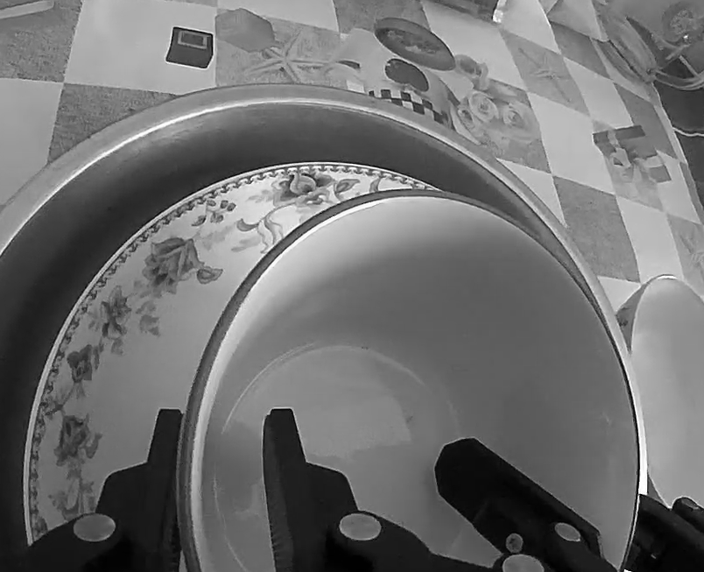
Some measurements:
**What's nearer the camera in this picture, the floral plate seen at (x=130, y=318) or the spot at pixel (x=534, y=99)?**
the floral plate seen at (x=130, y=318)

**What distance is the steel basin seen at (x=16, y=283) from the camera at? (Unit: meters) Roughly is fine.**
0.11 m

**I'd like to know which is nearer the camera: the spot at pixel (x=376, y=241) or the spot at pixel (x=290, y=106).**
the spot at pixel (x=376, y=241)

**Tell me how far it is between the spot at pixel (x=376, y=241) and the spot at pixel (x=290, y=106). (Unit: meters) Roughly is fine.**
0.06 m

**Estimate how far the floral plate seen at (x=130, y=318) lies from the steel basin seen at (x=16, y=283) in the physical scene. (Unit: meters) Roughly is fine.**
0.03 m

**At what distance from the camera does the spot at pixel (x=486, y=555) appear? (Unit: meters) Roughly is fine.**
0.14 m

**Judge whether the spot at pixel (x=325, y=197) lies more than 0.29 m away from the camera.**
nope

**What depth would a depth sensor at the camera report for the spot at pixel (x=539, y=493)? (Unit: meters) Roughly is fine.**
0.12 m

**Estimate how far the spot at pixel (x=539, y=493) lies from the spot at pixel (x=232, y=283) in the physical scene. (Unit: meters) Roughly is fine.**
0.10 m

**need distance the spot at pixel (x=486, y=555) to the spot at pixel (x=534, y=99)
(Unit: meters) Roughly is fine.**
0.28 m

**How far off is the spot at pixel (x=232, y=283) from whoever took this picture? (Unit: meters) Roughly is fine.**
0.15 m

